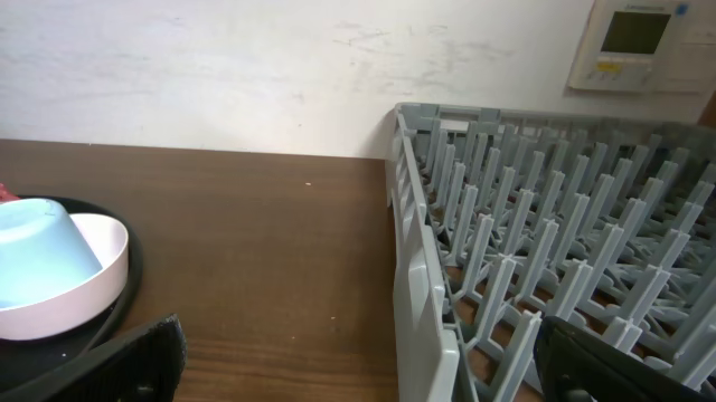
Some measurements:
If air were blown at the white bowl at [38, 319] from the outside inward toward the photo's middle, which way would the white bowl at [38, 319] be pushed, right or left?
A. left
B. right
B. right
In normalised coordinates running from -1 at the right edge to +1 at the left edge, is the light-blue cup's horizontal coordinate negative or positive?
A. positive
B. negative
A. positive
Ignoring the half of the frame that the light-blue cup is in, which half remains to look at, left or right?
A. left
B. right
B. right
